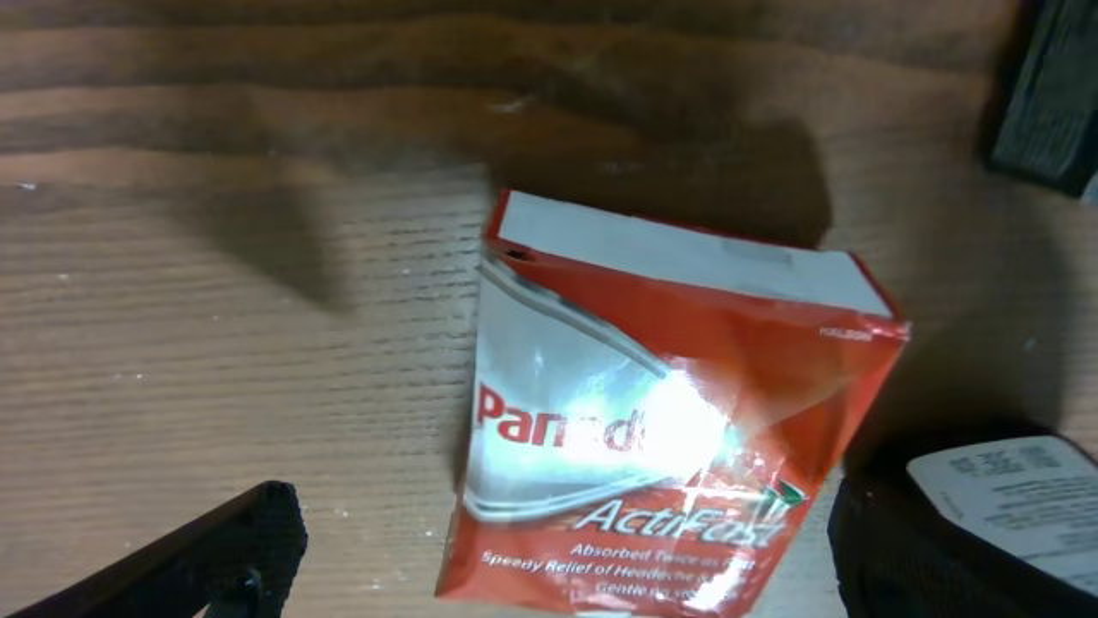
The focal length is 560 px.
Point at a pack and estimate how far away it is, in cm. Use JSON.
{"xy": [688, 349], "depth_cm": 8.7}
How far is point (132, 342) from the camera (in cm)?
12.7
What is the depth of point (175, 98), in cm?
10.2
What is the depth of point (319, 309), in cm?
12.4
